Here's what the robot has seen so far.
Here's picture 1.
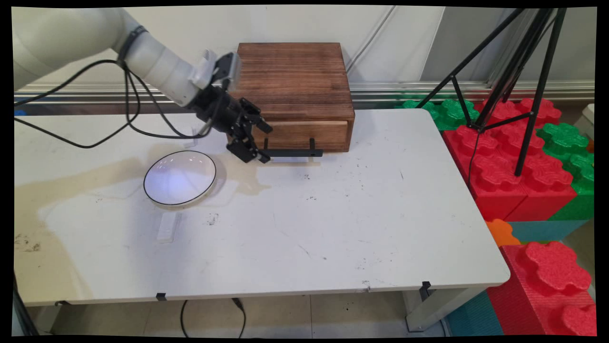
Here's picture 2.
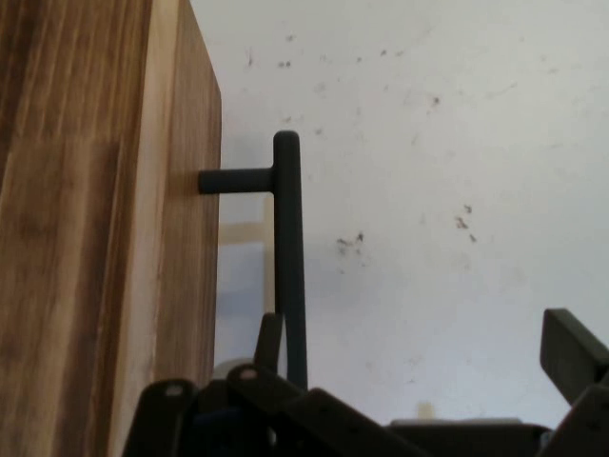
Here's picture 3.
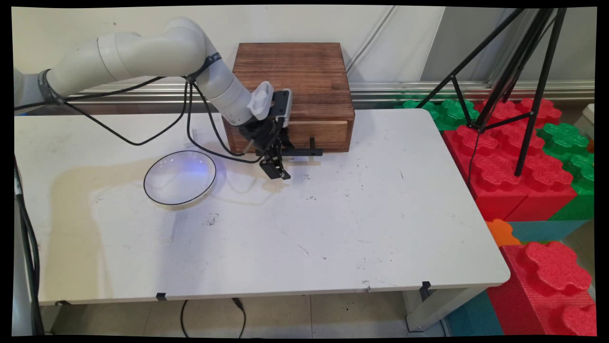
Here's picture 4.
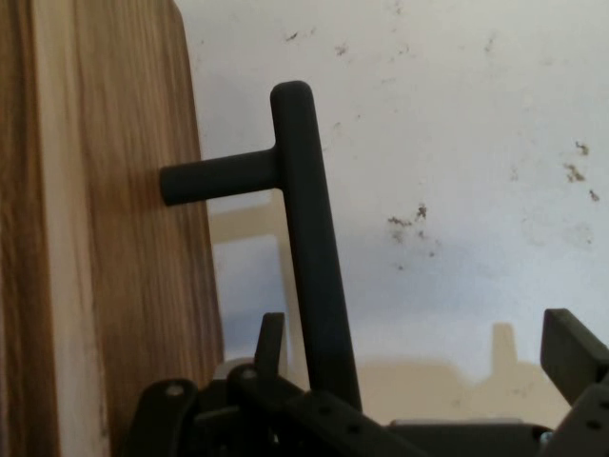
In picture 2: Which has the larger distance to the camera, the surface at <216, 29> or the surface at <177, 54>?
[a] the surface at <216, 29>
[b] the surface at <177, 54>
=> a
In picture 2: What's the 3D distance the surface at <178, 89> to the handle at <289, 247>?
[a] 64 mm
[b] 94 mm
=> b
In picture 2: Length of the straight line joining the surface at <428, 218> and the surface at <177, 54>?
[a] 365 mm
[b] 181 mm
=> b
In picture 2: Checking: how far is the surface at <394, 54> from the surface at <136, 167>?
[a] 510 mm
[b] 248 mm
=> b
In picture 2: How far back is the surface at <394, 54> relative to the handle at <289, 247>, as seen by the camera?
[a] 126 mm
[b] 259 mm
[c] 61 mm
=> a
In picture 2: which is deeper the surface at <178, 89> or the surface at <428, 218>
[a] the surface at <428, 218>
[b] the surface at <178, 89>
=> a
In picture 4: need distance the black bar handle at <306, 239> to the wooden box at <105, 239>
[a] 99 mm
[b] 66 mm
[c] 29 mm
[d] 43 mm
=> b
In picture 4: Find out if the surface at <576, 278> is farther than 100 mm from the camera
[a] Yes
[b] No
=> a
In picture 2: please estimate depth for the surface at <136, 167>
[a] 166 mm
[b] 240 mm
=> b
